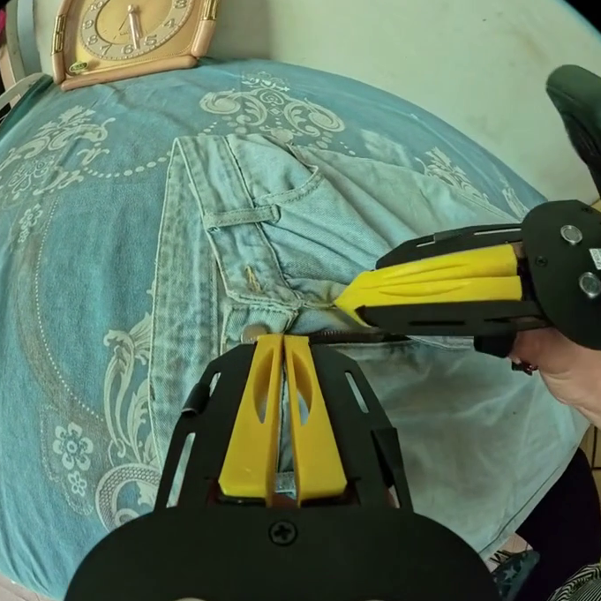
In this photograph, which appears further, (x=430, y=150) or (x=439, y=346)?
(x=430, y=150)

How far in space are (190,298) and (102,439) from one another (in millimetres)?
132

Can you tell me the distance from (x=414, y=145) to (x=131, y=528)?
2.052 ft

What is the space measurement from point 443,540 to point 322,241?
0.22 meters

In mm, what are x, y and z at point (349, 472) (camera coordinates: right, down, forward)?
(15, 48, 58)

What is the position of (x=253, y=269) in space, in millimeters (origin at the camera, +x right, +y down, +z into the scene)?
(-40, -27, 212)

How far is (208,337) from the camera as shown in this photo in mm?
178

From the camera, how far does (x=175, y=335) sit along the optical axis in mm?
172

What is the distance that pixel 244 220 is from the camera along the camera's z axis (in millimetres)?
223

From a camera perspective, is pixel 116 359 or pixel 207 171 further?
pixel 207 171

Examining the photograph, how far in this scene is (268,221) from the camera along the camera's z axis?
228 millimetres

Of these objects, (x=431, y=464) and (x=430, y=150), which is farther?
(x=430, y=150)

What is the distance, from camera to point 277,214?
0.748 feet

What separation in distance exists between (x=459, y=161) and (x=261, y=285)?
62.2 centimetres

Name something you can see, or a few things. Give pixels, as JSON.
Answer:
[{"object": "bedcover", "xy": [33, 286]}]

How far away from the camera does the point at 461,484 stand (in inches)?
6.87

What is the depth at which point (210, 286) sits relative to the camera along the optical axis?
0.20 metres

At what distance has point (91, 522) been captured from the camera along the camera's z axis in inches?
3.62
